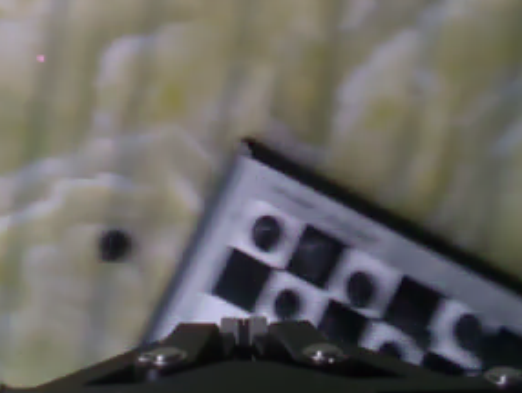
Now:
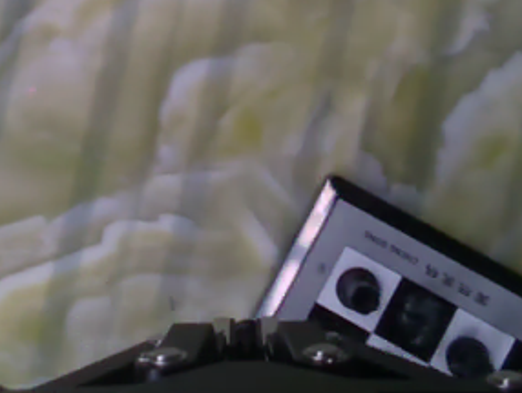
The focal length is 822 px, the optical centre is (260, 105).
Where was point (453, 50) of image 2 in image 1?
[346, 27]
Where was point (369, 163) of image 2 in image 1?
[277, 126]
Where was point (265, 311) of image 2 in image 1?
[191, 256]
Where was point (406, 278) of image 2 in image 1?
[309, 225]
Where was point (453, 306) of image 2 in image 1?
[348, 246]
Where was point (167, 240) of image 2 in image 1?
[105, 194]
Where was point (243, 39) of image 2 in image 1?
[165, 19]
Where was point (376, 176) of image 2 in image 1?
[283, 137]
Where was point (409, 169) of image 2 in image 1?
[311, 130]
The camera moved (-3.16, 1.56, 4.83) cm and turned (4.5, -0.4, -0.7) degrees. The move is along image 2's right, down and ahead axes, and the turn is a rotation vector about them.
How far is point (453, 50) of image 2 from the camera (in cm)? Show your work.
In image 1: (346, 27)
Lens distortion: small
Without the rotation = (346, 27) rotated by (-4.5, 0.4, 0.7) degrees = (352, 93)
Shift in x = 352 - 453 = -101 px
Pixels from centre = 352 - 260 = 92 px
Depth = (focal length · move right - pixels from centre · move ahead) / shift = (822 · (-3.16) - 92 · 4.83) / (-101) = (-2597.52 - 444.36) / (-101) = -3041.88 / (-101) = 30.1 cm
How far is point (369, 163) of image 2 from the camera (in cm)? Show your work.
In image 1: (277, 126)
Lens distortion: small
Without the rotation = (277, 126) rotated by (-4.5, 0.4, 0.7) degrees = (282, 191)
Shift in x = 282 - 369 = -87 px
Pixels from centre = 282 - 260 = 22 px
Depth = (focal length · move right - pixels from centre · move ahead) / shift = (822 · (-3.16) - 22 · 4.83) / (-87) = (-2597.52 - 106.26) / (-87) = -2703.78 / (-87) = 31.1 cm
